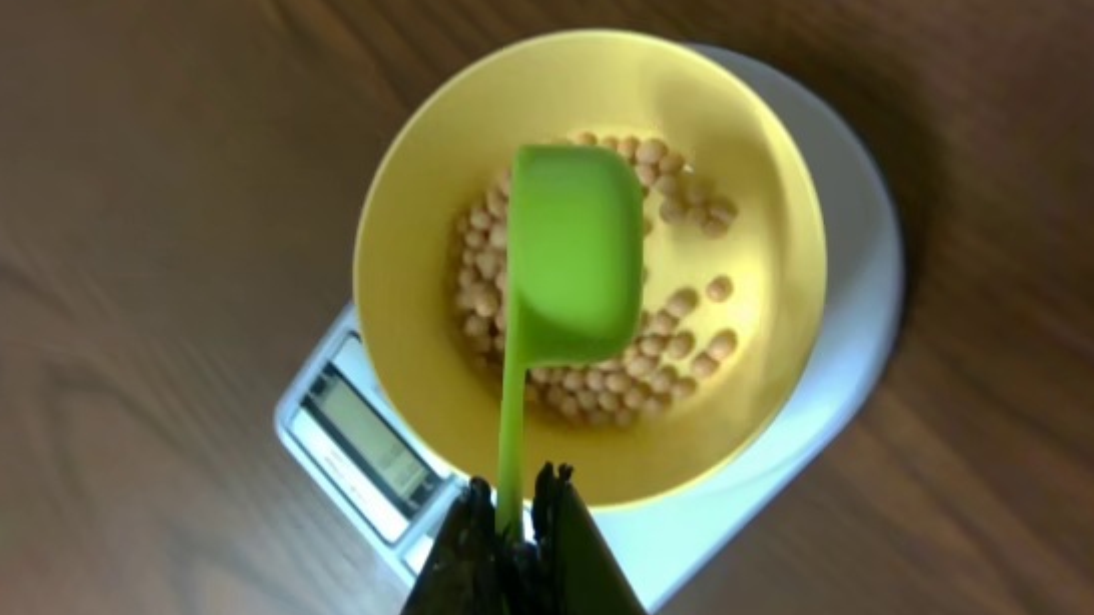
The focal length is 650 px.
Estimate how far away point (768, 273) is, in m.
0.174
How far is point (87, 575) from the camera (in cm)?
31.9
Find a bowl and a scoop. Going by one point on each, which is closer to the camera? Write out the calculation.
Bowl: at (768, 253), depth ~ 17.3 cm
Scoop: at (576, 247), depth ~ 11.1 cm
Comparison: 11.1 < 17.3
Answer: scoop
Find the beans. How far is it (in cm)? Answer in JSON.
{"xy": [662, 379], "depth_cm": 18.6}
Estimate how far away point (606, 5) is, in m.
0.242
